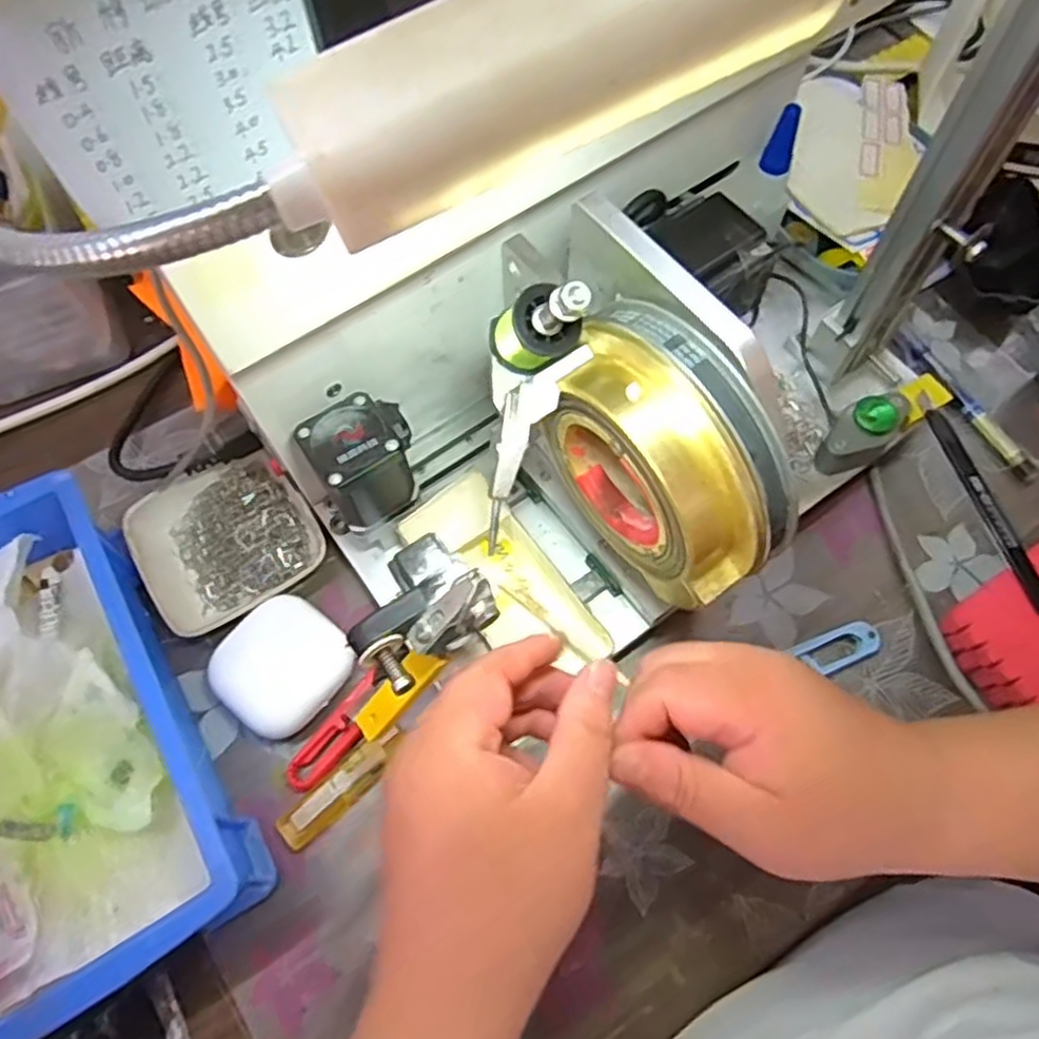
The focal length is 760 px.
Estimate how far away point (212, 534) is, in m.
0.439
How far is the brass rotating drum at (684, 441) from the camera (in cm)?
29.6
